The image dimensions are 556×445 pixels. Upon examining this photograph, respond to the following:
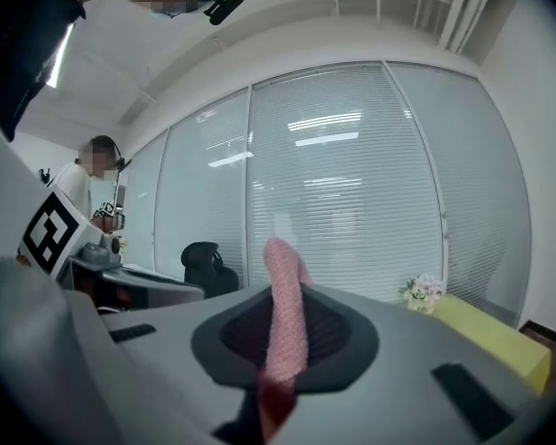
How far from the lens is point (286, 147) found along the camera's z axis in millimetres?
779

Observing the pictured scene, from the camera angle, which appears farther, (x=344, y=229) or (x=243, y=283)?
(x=243, y=283)

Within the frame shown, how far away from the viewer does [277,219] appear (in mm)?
783

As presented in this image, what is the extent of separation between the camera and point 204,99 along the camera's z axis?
43.18 inches

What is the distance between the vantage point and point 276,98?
82.5 centimetres

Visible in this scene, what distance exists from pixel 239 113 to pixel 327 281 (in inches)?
49.91

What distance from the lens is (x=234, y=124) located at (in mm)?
934

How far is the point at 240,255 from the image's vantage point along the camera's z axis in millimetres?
847

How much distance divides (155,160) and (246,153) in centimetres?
136.8

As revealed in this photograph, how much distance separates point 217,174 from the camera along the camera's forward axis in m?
0.950

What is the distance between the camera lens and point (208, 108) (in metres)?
1.075

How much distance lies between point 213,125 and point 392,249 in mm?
1494

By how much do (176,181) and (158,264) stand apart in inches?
31.85

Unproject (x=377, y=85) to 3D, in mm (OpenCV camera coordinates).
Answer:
(623, -869, 580)

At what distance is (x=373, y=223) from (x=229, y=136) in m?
1.074

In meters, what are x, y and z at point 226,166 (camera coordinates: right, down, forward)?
(-0.352, -0.369, 0.925)

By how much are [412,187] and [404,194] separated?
2.29 inches

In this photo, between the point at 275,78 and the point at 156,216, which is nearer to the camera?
the point at 275,78

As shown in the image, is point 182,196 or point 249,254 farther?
point 182,196

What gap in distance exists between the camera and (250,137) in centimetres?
87.2

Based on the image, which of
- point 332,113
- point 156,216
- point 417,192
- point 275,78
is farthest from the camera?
point 156,216

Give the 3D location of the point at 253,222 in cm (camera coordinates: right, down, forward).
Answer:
(-13.9, 0.1, 83.2)

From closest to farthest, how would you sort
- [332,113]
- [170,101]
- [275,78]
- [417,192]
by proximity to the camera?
1. [417,192]
2. [332,113]
3. [275,78]
4. [170,101]
